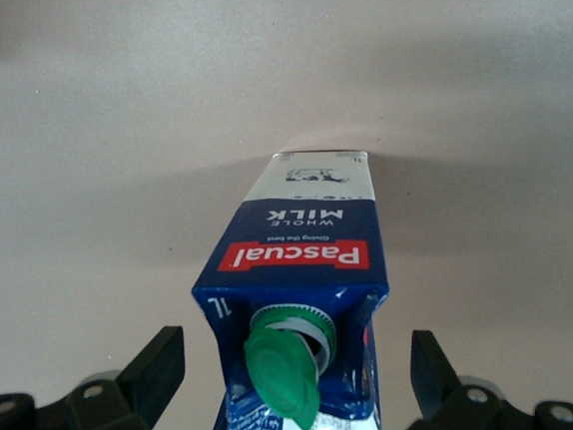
- how far is the green round cap near x=283, y=370 away from the gripper tips
- ~4.4 centimetres
